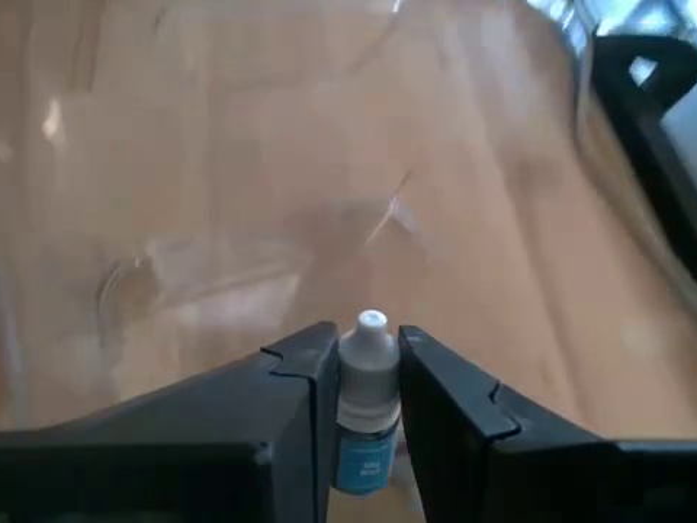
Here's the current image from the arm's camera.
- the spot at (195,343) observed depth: 169 mm.
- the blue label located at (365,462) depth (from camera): 99 mm.
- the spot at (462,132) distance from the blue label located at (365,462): 210 mm.
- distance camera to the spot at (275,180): 213 mm.
